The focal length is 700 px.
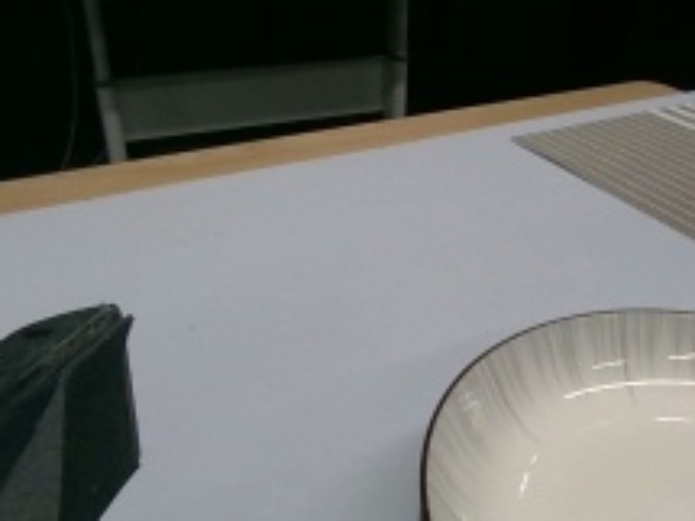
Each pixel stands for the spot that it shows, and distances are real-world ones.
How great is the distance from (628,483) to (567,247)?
0.594 ft

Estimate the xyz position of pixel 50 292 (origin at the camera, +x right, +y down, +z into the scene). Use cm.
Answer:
(-14.1, 1.6, 34.8)

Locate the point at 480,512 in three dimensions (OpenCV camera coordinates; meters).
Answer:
(0.041, 0.077, 0.209)

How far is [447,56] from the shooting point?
1.92 m

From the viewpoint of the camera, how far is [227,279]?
0.36 meters

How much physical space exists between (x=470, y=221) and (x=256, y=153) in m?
0.18

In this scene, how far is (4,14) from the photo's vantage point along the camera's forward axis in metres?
1.54

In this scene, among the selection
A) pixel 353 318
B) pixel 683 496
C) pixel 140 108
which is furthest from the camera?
pixel 140 108

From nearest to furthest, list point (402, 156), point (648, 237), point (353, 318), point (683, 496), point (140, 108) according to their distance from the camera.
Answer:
point (683, 496)
point (353, 318)
point (648, 237)
point (402, 156)
point (140, 108)

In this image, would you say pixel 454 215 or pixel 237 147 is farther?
pixel 237 147

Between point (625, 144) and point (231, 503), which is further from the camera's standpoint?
point (625, 144)

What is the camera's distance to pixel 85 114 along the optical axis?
66.44 inches

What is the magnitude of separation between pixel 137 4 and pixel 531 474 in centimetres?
159.9

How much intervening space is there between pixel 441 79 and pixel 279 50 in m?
0.46

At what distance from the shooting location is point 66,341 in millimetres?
78

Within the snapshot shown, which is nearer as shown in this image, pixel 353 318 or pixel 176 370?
pixel 176 370

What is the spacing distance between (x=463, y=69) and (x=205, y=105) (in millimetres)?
714

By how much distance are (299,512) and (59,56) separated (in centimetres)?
160.3

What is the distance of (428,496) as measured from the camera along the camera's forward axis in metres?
0.18

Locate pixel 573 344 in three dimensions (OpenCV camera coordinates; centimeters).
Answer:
(8.2, 3.0, 24.7)

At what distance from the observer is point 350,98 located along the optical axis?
1897 mm

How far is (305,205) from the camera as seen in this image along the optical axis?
430 mm

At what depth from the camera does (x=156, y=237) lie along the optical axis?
15.56 inches
